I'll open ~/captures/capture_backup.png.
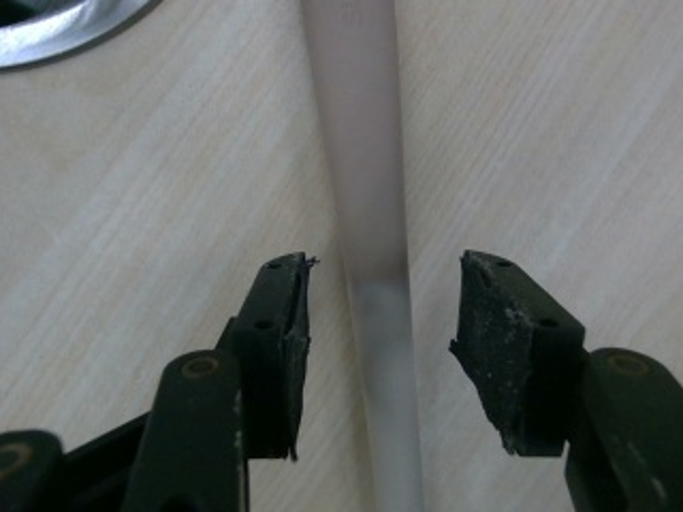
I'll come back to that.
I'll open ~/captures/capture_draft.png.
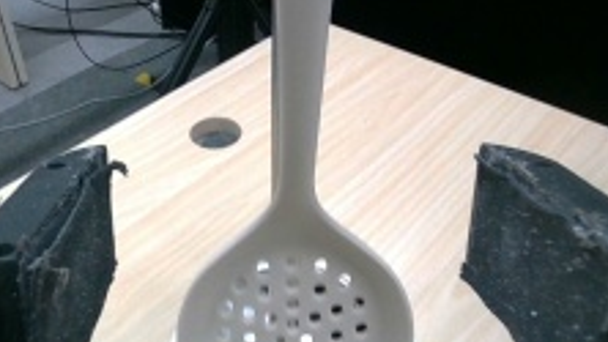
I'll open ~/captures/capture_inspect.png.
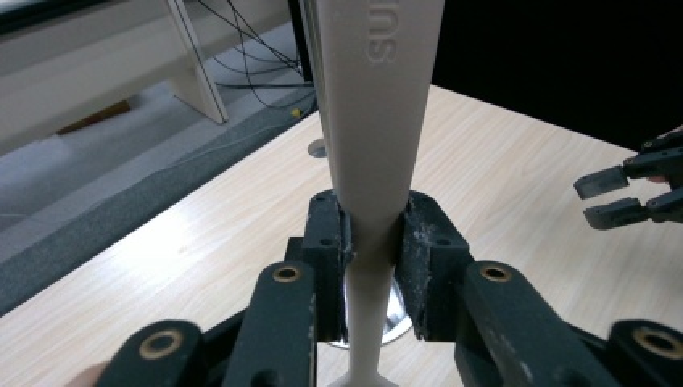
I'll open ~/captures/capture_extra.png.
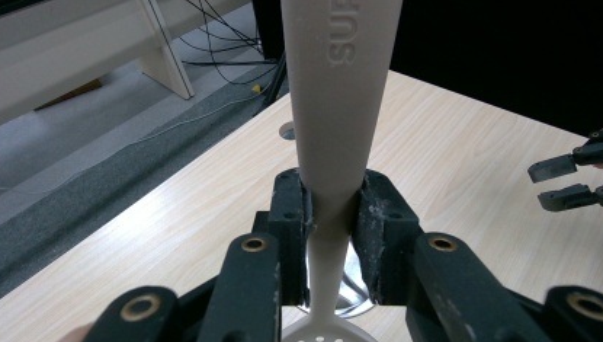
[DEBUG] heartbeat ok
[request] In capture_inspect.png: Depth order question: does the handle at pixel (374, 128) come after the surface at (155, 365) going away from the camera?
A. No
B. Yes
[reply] B
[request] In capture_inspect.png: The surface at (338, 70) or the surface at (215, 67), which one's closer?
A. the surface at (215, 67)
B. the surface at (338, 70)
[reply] B
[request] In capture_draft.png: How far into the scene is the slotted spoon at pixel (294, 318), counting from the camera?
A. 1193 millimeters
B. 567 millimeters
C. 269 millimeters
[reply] C
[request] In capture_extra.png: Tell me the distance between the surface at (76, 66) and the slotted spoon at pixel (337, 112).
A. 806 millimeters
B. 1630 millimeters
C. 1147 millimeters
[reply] B
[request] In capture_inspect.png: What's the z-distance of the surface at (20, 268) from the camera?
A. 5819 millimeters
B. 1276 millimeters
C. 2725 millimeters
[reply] B
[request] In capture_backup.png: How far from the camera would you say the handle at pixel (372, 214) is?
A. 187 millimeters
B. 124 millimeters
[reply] B
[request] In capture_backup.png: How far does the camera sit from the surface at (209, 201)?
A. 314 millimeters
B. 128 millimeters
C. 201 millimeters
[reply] B
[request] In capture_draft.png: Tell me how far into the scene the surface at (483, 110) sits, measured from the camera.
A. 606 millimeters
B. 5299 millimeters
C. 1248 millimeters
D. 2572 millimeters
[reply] A
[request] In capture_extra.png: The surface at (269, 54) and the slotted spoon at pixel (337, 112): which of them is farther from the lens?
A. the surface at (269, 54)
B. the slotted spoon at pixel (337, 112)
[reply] A
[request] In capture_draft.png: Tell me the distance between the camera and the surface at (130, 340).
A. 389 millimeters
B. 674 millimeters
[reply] A
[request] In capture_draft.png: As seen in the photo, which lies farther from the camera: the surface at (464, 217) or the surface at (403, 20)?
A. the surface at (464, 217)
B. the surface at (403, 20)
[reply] B
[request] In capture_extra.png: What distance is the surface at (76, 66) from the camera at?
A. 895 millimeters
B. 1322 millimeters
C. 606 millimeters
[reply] B
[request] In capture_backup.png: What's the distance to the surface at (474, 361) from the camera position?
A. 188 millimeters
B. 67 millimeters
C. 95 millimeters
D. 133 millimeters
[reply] C
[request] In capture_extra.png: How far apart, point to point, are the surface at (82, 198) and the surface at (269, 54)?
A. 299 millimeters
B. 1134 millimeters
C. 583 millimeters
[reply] B
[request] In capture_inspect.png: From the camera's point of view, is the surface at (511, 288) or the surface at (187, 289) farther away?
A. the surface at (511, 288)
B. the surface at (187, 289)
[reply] B
